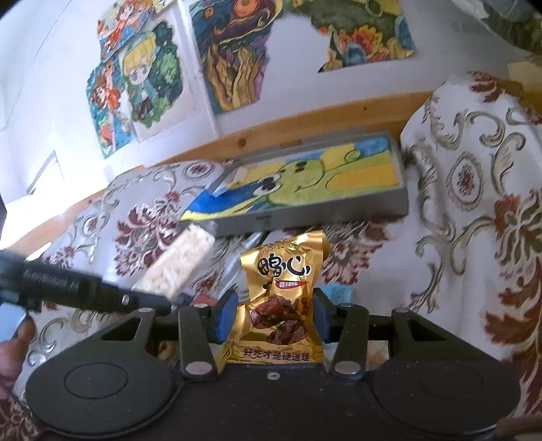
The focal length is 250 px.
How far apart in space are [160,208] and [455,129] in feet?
1.69

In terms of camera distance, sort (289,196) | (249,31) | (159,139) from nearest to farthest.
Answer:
1. (289,196)
2. (249,31)
3. (159,139)

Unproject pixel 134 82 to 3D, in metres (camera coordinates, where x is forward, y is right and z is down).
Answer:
(0.619, -0.452, -0.489)

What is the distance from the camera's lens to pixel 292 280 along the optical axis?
14.5 cm

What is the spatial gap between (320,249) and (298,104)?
0.49 meters

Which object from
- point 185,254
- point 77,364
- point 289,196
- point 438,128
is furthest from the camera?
point 289,196

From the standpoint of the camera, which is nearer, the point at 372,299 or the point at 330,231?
the point at 372,299

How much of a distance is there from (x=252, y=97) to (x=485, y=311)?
2.019ft

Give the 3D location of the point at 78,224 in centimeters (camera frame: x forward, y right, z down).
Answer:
(45.6, -45.1, -2.2)

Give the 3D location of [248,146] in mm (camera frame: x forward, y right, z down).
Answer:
(551, -58, -199)

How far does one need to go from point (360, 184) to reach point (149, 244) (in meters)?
0.36

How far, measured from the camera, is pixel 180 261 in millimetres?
200

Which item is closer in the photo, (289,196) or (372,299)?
(372,299)

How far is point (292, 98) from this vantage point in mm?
532

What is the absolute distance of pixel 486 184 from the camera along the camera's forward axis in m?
0.18

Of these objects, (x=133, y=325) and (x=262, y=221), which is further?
(x=262, y=221)

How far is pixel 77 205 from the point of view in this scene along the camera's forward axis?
55.1cm

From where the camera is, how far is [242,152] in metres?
0.56

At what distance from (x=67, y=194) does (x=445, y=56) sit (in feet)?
5.42

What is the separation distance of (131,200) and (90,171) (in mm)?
673

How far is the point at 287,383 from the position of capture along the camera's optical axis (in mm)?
52

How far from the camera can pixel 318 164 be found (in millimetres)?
472

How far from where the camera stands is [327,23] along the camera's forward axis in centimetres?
41.5
